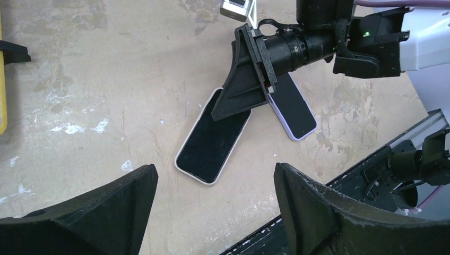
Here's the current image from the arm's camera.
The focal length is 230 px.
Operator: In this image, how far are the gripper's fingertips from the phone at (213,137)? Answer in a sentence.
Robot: That's about 23.1 cm.
